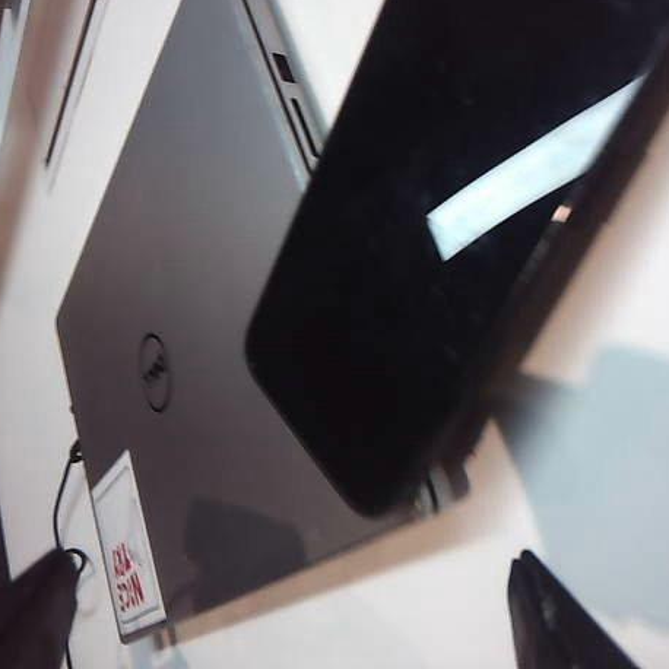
Along the direction of approach, how far does the phone lie ahead of the tips? Tell me briefly. -> 9.0 cm.
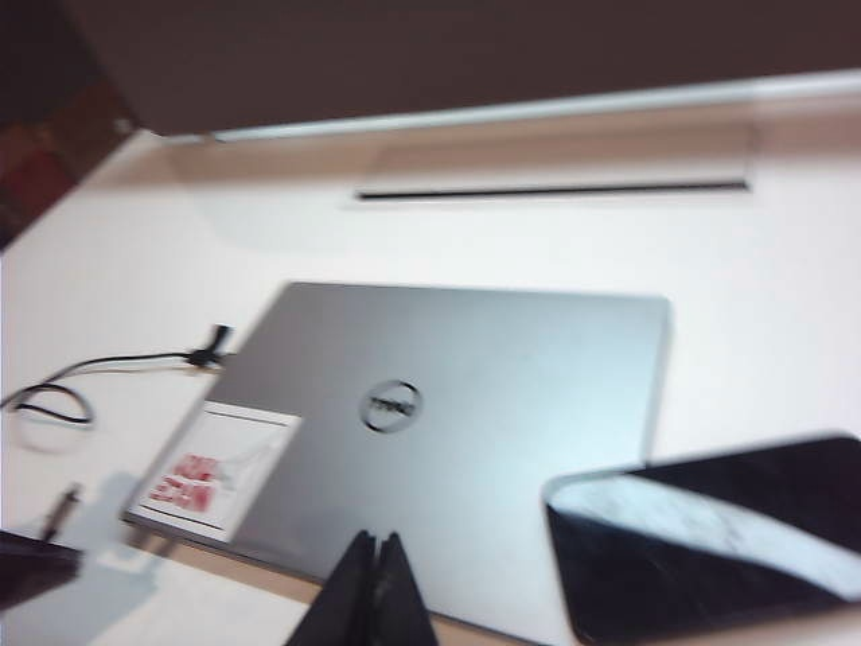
Along the direction of approach, how far does the phone at <712, 547> lie ahead of the tips? Tell me briefly. -> 13.5 cm.
